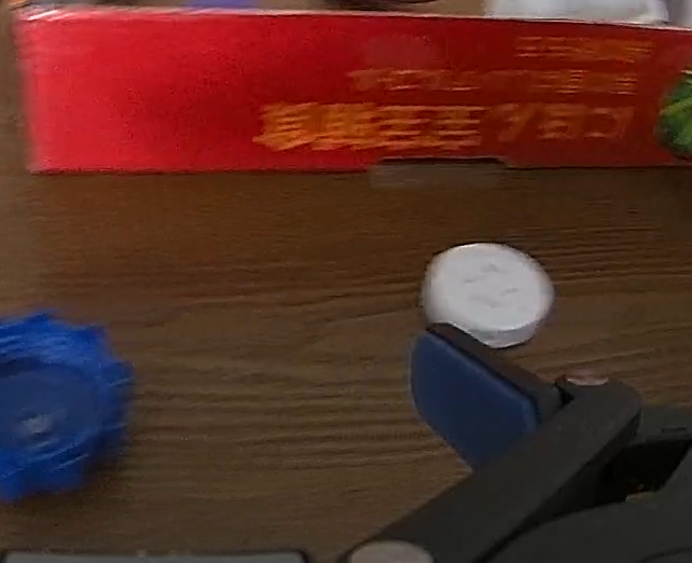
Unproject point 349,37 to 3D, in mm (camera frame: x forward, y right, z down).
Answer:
(270, 3, -83)

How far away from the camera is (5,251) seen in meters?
0.261

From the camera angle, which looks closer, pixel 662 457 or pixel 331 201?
pixel 662 457

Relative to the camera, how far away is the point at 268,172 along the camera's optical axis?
12.24 inches

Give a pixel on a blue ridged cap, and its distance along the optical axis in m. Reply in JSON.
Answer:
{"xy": [32, 423], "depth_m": 0.202}

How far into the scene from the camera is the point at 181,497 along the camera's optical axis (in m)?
0.208

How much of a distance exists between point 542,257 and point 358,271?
72mm

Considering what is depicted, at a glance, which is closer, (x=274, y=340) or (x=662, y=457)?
(x=662, y=457)

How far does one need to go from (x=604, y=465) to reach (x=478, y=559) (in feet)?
0.092

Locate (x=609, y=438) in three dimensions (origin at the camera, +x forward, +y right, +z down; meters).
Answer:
(0.090, 0.031, 0.019)

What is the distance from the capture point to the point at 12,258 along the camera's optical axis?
0.259 metres

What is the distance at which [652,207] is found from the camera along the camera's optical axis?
32.9 cm

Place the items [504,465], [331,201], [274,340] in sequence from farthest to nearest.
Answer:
[331,201], [274,340], [504,465]

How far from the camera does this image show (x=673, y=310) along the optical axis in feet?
0.936

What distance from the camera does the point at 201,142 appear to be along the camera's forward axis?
29.3 centimetres

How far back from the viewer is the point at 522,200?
321 mm

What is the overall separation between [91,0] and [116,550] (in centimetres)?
30.0

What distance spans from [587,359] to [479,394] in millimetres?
156
